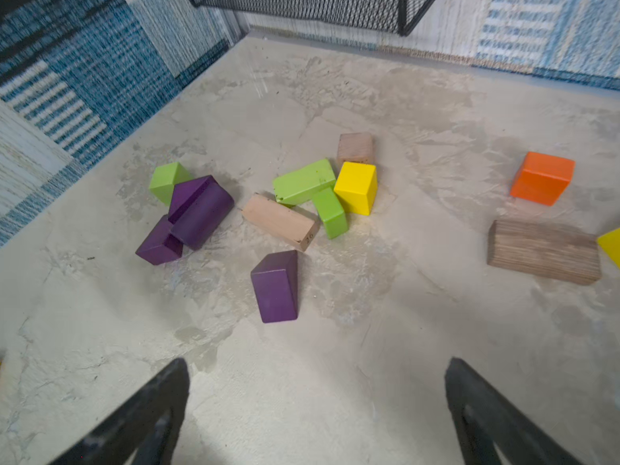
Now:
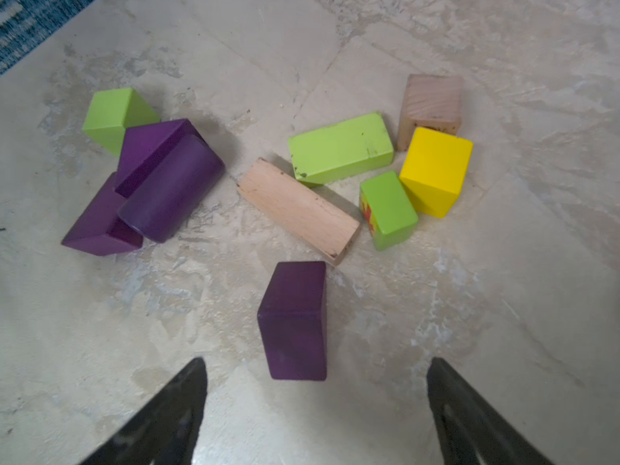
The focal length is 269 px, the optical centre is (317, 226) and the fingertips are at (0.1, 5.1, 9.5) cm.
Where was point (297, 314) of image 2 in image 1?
[275, 271]
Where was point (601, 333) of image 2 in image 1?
[469, 269]
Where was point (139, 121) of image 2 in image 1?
[182, 180]
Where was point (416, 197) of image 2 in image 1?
[345, 201]
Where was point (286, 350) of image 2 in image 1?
[270, 299]
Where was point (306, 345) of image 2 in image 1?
[282, 293]
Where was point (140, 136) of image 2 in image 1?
[183, 187]
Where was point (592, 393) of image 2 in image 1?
[462, 305]
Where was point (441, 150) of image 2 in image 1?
[356, 172]
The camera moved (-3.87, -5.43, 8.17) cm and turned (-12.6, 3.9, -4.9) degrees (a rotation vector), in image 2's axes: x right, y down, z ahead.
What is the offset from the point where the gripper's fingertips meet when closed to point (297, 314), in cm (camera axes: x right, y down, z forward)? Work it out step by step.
In image 1: (275, 271)
Lens distortion: small
With the camera's turn undone = (275, 271) rotated by (12.6, -3.9, 4.9) degrees = (255, 207)
Parallax in y = 207 - 314 = -107 px
Pixels from centre = 207 - 226 = -19 px
Depth = (focal length * move down - pixels from centre * move ahead) / parallax = (269 * (-5.43) - (-19) * 8.17) / (-107) = (-1460.67 - (-155.23)) / (-107) = -1305.44 / (-107) = 12.2 cm
Right of the camera ≈ -0.9 cm
Down from the camera ≈ 3.7 cm
From the fingertips = (right, down, depth) - fingertips = (-0.9, 3.7, 12.2) - (0.1, 5.1, 9.5) = (-1.0, -1.4, 2.7) cm
Between the fingers? no
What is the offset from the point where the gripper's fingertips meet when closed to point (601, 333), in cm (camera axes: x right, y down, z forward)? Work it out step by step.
In image 1: (469, 269)
Lens distortion: small
With the camera's turn undone = (469, 269) rotated by (12.6, -3.9, 4.9) degrees = (442, 220)
Parallax in x = 442 - 601 = -159 px
Pixels from centre = 442 - 317 = 125 px
Depth = (focal length * move right - pixels from centre * move ahead) / parallax = (269 * (-3.87) - 125 * 8.17) / (-159) = (-1041.03 - 1021.25) / (-159) = -2062.28 / (-159) = 13.0 cm
Right of the camera ≈ 13.8 cm
Down from the camera ≈ 4.8 cm
From the fingertips = (right, down, depth) - fingertips = (13.8, 4.8, 13.0) - (0.1, 5.1, 9.5) = (13.7, -0.3, 3.5) cm
Between the fingers? no
